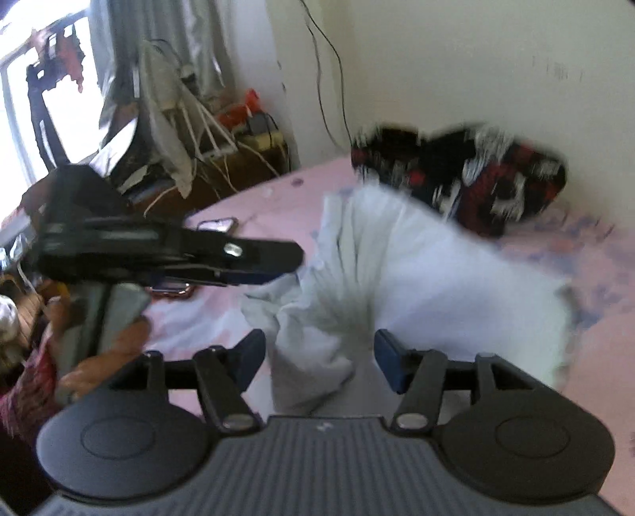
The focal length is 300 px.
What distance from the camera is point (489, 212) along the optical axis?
307 mm

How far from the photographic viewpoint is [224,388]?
0.227 feet

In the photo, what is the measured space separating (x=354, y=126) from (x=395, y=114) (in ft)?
0.53

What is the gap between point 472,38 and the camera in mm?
336

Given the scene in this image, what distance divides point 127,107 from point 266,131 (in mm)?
1295

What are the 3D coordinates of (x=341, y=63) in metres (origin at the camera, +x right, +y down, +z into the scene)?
(0.035, -0.514, 0.634)

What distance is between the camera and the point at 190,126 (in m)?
0.65

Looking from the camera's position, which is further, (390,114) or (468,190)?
(390,114)

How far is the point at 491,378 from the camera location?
0.07m

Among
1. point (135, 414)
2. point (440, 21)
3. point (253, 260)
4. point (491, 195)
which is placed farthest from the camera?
point (440, 21)

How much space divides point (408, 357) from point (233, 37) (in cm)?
107.5

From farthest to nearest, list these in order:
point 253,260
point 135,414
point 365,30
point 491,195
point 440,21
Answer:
point 365,30, point 440,21, point 491,195, point 253,260, point 135,414

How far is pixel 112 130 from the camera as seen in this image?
1.27 metres

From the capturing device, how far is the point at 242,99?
2.453 ft

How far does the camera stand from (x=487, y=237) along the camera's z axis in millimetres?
321

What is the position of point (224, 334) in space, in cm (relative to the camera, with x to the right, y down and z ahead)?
(-10.3, 7.0, 27.8)

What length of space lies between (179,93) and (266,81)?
24.4 centimetres

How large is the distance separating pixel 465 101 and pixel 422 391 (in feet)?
1.73

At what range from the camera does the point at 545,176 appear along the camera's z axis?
295 millimetres

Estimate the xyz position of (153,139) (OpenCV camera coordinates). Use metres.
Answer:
(-0.463, -0.332, 0.640)

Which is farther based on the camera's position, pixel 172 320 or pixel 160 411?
pixel 172 320

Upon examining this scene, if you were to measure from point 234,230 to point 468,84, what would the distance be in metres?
0.47

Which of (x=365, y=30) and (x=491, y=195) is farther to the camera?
(x=365, y=30)
